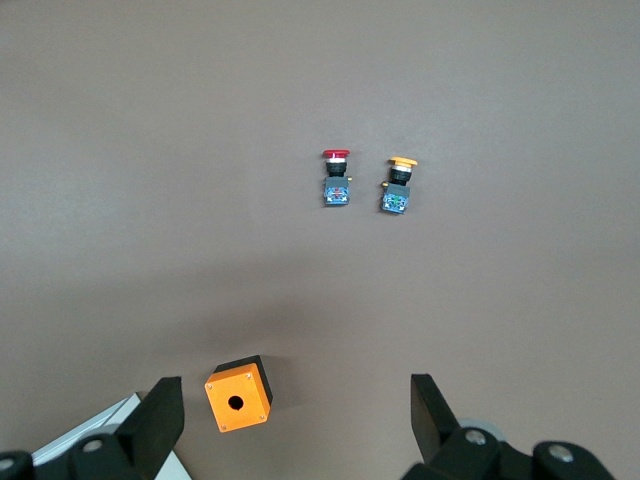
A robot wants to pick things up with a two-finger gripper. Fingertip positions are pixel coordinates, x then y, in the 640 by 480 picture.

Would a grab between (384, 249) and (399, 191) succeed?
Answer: No

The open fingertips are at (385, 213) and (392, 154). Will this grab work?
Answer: Yes

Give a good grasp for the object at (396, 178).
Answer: [[376, 181], [414, 189]]

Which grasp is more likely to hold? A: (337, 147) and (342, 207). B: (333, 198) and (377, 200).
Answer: A

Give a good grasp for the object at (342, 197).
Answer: [[318, 177], [355, 177]]

